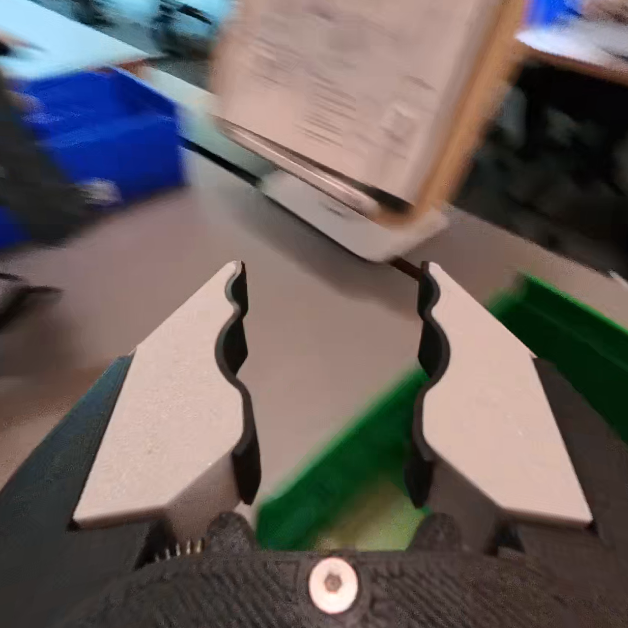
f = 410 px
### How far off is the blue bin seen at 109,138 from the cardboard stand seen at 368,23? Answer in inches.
12.4 inches

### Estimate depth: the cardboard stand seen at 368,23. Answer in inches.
14.9 inches

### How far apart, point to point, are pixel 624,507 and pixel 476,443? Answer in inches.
0.9 inches

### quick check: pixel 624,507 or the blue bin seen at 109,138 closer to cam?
pixel 624,507

